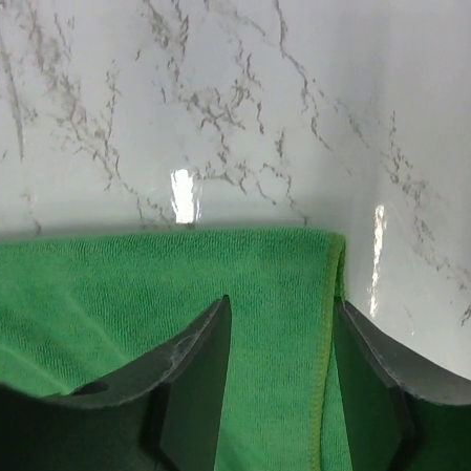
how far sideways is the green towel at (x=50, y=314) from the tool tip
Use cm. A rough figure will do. left: 11
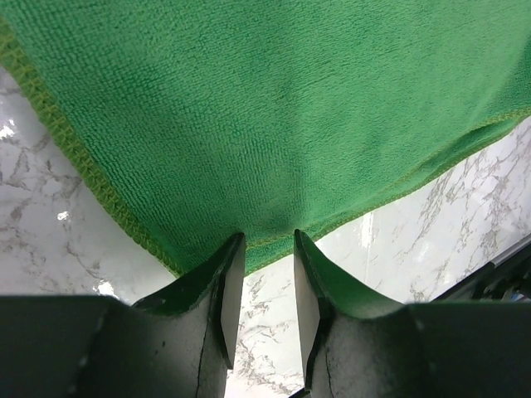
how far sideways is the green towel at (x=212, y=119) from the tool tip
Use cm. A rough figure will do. left: 2
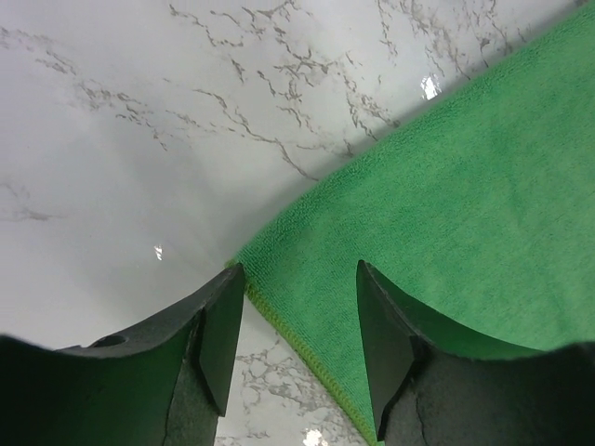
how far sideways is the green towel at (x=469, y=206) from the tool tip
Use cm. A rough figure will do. right: 9
